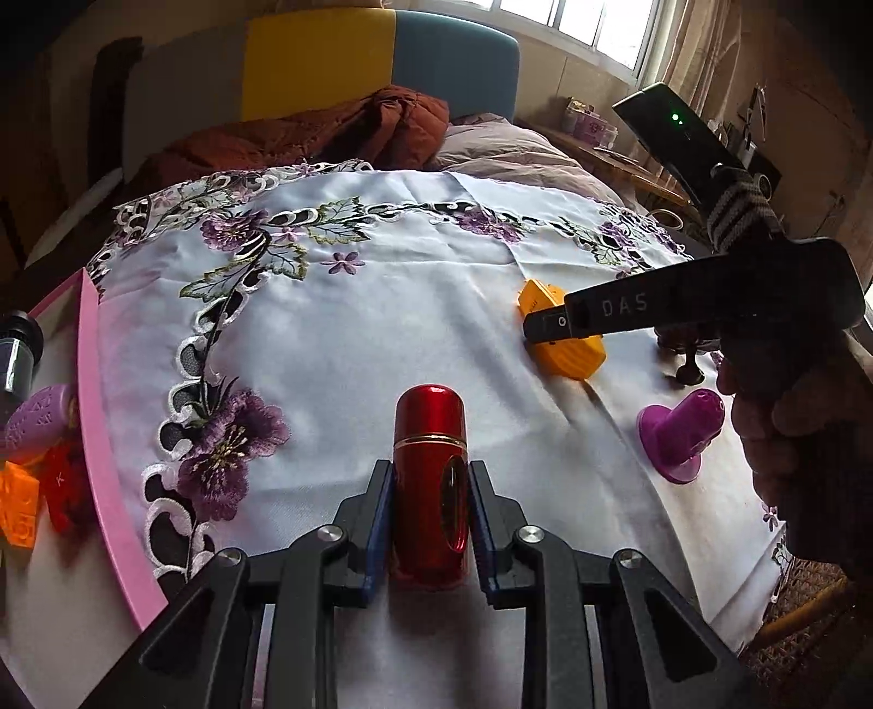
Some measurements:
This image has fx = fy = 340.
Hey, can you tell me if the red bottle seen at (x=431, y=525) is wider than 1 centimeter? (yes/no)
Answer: Yes
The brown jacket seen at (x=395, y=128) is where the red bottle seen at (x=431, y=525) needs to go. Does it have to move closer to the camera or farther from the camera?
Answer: Farther
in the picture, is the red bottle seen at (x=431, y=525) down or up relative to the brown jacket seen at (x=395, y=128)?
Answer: Down
